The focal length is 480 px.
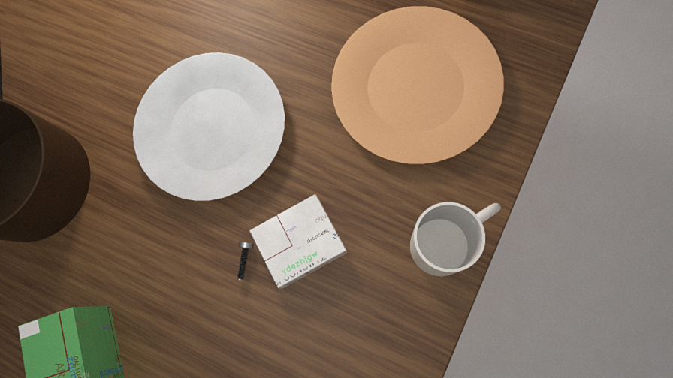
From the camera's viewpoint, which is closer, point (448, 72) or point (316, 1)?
point (448, 72)

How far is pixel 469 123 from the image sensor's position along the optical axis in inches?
23.99

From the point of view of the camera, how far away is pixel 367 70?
647 millimetres

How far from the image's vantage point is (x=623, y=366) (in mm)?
1097

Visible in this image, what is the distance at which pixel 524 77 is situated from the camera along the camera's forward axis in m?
0.627

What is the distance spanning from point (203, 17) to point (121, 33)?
124 millimetres

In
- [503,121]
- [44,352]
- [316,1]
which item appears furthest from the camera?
[316,1]

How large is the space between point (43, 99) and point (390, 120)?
498 millimetres

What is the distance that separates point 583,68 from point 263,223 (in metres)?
1.052

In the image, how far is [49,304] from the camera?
62.9cm

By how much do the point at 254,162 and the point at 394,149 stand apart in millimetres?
182

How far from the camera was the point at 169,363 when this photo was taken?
1.954 ft

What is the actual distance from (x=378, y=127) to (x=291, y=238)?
0.593 feet

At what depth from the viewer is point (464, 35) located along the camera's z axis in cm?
63.5

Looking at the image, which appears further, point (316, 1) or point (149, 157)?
point (316, 1)

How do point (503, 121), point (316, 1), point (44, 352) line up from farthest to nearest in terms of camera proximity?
point (316, 1) > point (503, 121) > point (44, 352)

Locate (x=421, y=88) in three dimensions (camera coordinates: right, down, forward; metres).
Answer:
(0.112, -0.133, 0.635)

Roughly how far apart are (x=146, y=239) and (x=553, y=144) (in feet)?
3.316

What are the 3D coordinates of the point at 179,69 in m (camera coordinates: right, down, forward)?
(-0.215, -0.164, 0.662)

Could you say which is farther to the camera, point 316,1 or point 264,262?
point 316,1

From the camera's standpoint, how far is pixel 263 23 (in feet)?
2.250

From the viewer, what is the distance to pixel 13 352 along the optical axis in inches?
24.39

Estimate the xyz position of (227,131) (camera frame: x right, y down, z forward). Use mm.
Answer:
(-147, -77, 651)
